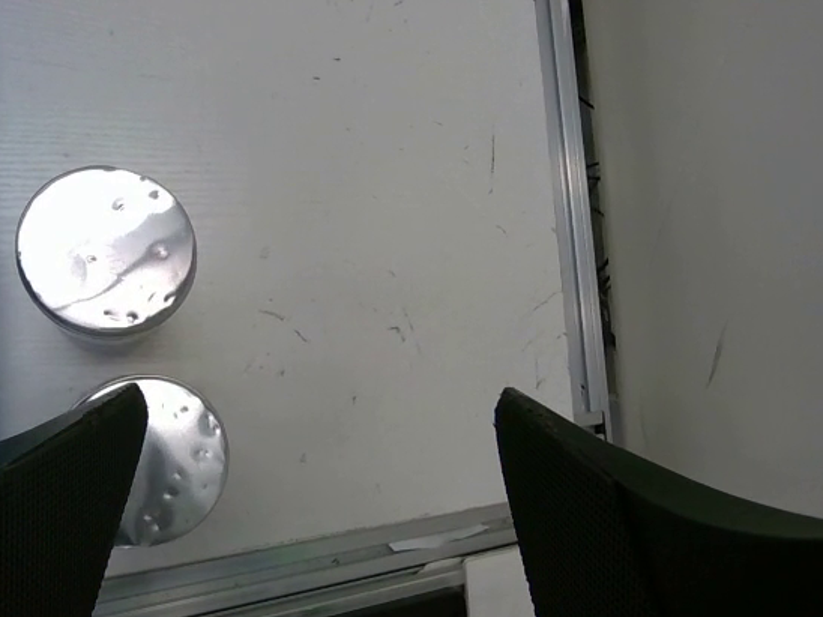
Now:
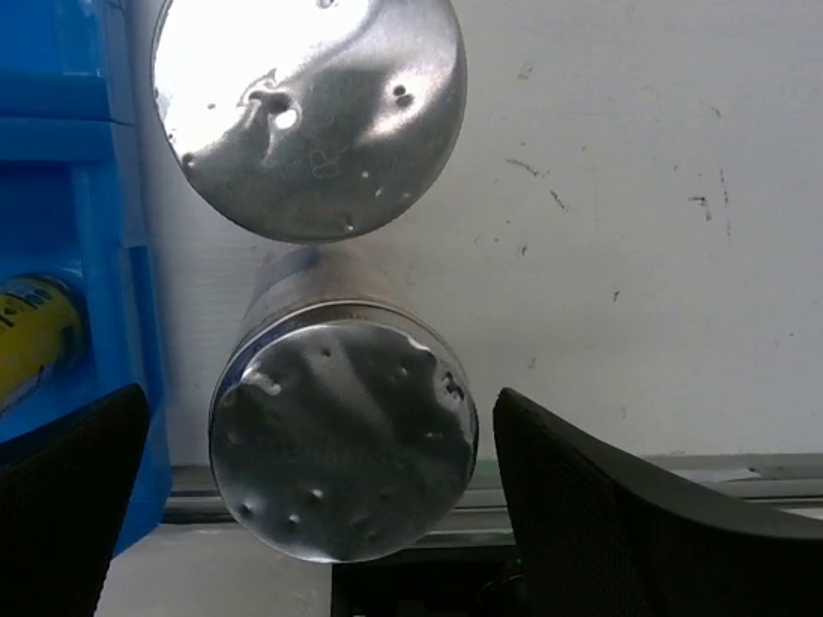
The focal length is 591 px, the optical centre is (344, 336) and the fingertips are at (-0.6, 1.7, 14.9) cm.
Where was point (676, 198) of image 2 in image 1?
[379, 329]
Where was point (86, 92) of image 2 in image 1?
out of view
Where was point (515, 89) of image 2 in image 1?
[259, 265]
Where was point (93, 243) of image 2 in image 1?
out of view
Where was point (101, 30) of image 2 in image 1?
out of view
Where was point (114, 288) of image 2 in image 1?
out of view
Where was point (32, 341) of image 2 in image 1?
out of view
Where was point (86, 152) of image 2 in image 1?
out of view
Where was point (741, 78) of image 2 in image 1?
[402, 253]
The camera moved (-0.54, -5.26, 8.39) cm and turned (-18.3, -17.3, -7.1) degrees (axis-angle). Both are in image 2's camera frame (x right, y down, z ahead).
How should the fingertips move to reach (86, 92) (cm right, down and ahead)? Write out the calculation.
Same point in image 1: out of view, so can't triangulate
Depth ≈ 18.1 cm
Right of the camera ≈ -8.0 cm
Down from the camera ≈ -7.6 cm
From the fingertips = (right, down, depth) - fingertips = (-8.0, -7.6, 18.1) - (-0.6, 1.7, 14.9) = (-7.4, -9.3, 3.2) cm
Between the fingers? no
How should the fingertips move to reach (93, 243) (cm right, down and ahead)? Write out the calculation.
Same point in image 1: out of view, so can't triangulate
Depth ≈ 19.9 cm
Right of the camera = (x - centre x) × depth / focal length = (93 - 344) × 19.9 / 591 = -8.5 cm
Down from the camera = (y - centre y) × depth / focal length = (243 - 336) × 19.9 / 591 = -3.1 cm
From the fingertips = (right, down, depth) - fingertips = (-8.5, -3.1, 19.9) - (-0.6, 1.7, 14.9) = (-7.9, -4.8, 5.0) cm
Between the fingers? no
